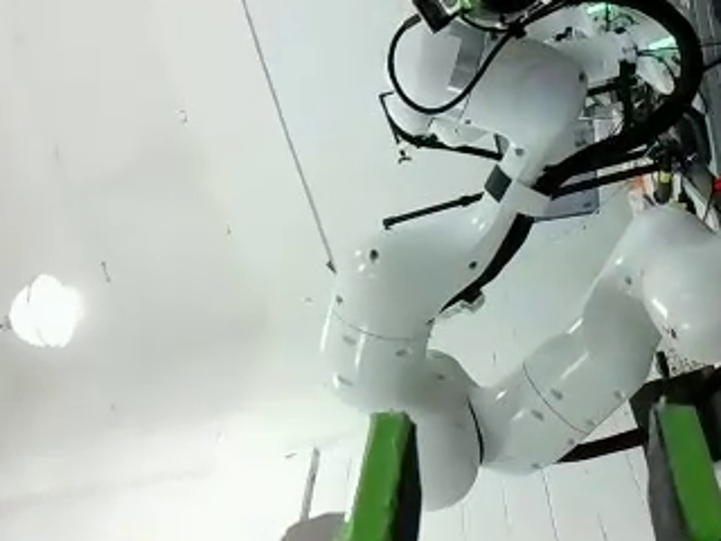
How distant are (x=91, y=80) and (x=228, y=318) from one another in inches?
71.54

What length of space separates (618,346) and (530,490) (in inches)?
95.82

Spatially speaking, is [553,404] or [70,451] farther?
[70,451]

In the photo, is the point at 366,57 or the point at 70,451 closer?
the point at 70,451

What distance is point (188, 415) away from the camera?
446.5 cm

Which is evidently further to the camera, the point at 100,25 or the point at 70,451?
the point at 100,25

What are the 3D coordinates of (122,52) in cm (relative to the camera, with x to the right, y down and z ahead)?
(-155.0, -135.2, 494.3)

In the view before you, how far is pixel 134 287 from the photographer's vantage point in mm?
5421

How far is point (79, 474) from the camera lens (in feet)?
13.838

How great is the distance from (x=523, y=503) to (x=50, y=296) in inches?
119.02

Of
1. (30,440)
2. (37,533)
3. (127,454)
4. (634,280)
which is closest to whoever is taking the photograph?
(634,280)

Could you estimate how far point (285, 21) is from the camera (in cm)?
485.9

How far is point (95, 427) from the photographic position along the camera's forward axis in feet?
15.259

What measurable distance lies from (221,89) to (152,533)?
8.972 feet

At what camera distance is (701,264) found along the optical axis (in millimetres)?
715

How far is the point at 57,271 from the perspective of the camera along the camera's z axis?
5381 mm

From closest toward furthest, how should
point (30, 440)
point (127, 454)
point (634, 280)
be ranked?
point (634, 280), point (127, 454), point (30, 440)

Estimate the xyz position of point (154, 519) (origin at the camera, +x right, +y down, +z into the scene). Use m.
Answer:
(-0.995, 1.159, 3.646)

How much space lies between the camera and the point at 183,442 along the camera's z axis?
13.877 ft

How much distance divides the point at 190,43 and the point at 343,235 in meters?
1.568

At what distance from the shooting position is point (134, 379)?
514.1cm

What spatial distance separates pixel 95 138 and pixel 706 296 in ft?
16.256

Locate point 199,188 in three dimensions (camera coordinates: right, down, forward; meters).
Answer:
(-1.053, -0.521, 5.208)
